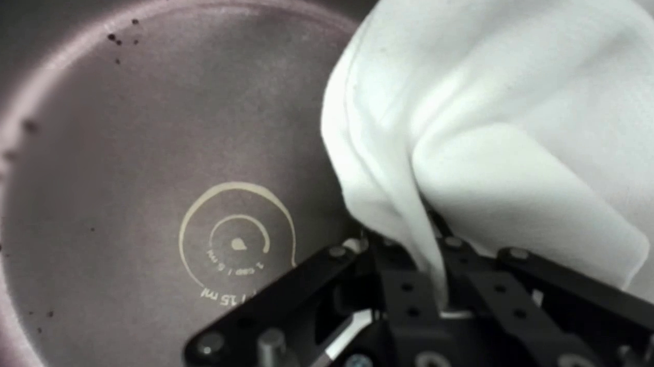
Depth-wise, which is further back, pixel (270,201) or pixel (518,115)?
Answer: Pixel (270,201).
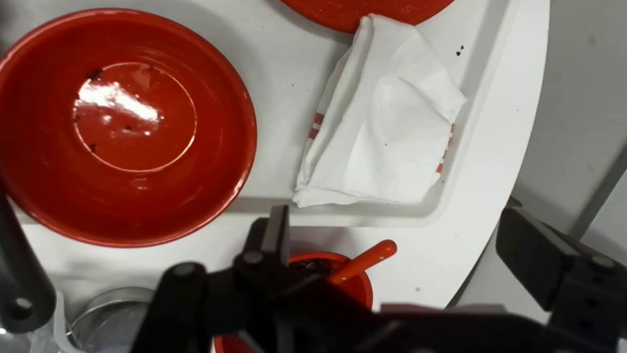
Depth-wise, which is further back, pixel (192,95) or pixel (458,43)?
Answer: Pixel (458,43).
